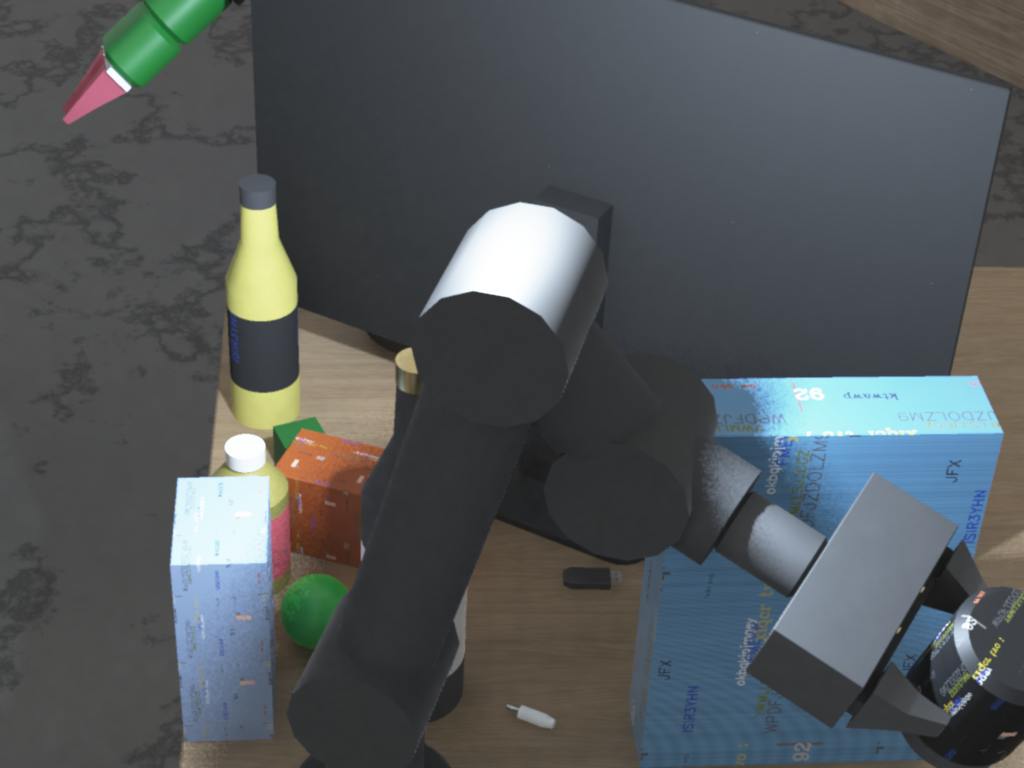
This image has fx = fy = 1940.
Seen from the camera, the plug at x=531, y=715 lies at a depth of 1.42 metres.
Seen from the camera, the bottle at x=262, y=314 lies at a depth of 1.63 metres.
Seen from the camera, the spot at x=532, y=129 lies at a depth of 1.49 metres.
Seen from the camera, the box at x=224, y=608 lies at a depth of 1.32 metres.
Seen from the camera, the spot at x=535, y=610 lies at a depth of 1.53 metres.
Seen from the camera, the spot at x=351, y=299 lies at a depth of 1.68 metres.
